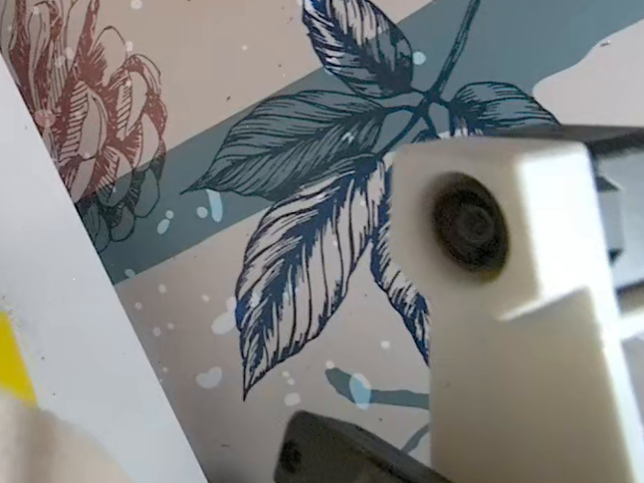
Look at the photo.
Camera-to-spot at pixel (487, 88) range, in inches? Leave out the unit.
23.2
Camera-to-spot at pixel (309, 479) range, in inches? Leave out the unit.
6.6
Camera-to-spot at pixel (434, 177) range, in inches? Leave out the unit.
6.5
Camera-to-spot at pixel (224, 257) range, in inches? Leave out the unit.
25.4
